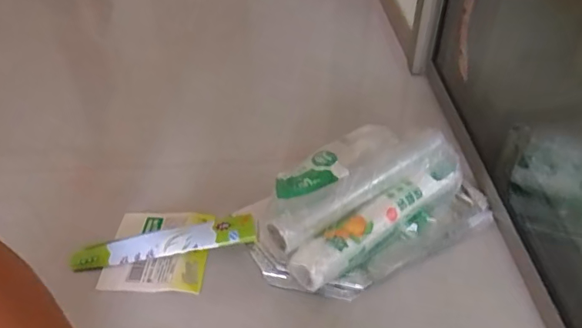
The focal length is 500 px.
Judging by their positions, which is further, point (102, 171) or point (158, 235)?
point (102, 171)

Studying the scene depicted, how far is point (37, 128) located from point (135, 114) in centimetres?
38.5

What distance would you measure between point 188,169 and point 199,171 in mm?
47

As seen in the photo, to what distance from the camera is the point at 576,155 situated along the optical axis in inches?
29.31

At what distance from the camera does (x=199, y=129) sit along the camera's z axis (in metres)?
1.997

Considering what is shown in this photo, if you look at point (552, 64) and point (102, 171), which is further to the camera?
point (102, 171)

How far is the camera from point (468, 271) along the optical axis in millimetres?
679

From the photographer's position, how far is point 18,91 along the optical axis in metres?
1.926

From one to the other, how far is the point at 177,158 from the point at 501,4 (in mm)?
1363

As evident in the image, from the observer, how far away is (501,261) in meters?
0.692

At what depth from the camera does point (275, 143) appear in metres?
1.771

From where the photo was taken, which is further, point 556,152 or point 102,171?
point 102,171

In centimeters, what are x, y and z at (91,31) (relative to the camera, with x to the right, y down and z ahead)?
(-76.8, -50.8, 191.5)

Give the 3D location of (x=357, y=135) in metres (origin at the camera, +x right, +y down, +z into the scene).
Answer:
(0.099, -0.042, 0.740)

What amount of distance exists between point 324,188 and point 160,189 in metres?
1.554

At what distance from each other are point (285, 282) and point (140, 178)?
155.3cm

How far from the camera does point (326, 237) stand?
62.8cm

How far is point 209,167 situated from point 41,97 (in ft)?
2.309

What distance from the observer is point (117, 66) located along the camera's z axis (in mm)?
1959

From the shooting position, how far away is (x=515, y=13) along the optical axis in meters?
1.073

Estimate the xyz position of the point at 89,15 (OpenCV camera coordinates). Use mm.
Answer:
(-759, -559, 1878)

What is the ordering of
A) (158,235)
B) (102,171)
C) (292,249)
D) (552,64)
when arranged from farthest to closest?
(102,171), (552,64), (158,235), (292,249)

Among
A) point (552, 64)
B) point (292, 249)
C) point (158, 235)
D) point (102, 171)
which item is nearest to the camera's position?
point (292, 249)
